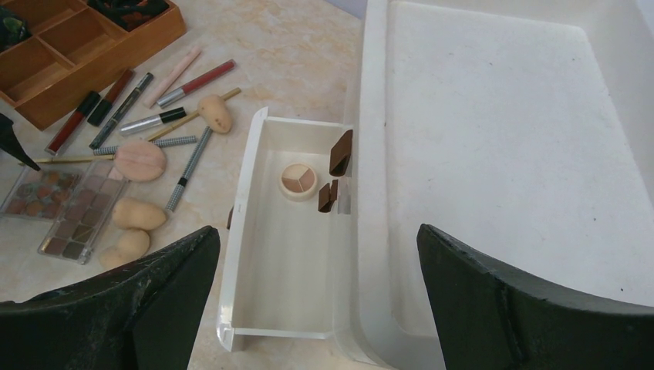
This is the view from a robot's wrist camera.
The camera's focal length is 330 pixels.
Prompt: Suppose this photo were printed on window glass so it reads correctly from indoors. Seen from outdoors, is the brown clip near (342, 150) to the left or right of the eyeshadow palette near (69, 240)?
Response: Left.

Prompt: Taking horizontal pixel position as a number rising toward the right, does the eyeshadow palette score higher than the brown clip?
Response: No.

Prompt: Would the eyeshadow palette need a longer hook than the brown clip to pull it in to the camera?
Response: Yes.

